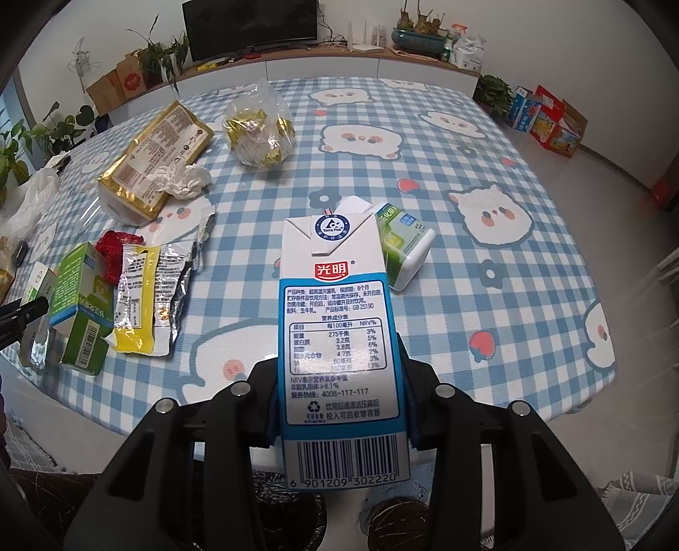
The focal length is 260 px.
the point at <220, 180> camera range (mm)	249
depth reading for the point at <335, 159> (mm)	267
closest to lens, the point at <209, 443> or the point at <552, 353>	point at <209, 443>
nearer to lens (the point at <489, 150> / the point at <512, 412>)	point at <512, 412>
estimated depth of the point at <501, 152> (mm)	310
